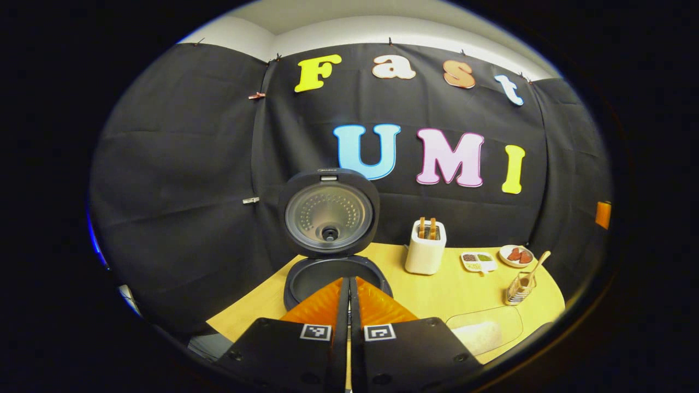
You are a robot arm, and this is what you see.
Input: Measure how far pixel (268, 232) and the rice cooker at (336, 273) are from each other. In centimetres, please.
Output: Approximately 72.4 centimetres.
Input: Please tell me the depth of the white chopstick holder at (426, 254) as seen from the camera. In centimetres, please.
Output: Approximately 53.3 centimetres.
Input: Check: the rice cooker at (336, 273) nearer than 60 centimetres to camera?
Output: Yes.
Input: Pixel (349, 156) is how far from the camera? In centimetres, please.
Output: Approximately 85.6 centimetres.
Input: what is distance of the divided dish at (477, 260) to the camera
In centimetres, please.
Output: Approximately 56.5 centimetres.
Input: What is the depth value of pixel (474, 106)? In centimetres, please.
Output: Approximately 62.5 centimetres.
